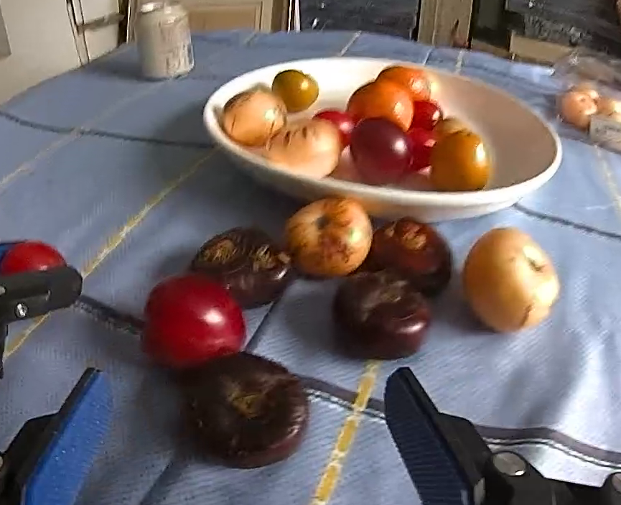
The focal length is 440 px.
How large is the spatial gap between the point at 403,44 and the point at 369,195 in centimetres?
46.9

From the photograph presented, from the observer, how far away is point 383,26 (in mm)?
1260

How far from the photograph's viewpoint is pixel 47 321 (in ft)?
0.618

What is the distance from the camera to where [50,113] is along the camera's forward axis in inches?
15.77

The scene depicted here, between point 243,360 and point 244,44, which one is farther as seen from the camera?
point 244,44

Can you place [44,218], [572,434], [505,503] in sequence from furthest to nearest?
1. [44,218]
2. [572,434]
3. [505,503]

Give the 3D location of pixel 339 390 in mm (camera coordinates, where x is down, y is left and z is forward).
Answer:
(54, -12, 168)

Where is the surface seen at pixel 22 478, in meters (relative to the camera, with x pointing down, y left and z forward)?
(0.043, 0.052, 0.061)

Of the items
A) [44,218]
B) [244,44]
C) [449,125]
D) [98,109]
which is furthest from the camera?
[244,44]

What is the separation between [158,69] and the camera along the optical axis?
461 millimetres

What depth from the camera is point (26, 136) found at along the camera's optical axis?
36.0 centimetres

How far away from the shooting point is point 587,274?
0.727 ft

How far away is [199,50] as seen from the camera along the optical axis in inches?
22.48

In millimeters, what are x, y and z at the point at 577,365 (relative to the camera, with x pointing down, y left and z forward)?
(50, -126, 174)

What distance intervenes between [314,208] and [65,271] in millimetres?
117

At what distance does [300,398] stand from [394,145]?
0.518 feet

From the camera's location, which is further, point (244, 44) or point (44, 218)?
point (244, 44)

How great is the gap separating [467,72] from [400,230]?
0.388m

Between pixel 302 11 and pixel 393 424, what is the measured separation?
1466 mm

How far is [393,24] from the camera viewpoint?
4.087 feet

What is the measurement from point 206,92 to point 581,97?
0.401m

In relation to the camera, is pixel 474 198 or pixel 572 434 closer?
pixel 572 434

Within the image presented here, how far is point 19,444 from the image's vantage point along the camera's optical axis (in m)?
0.070
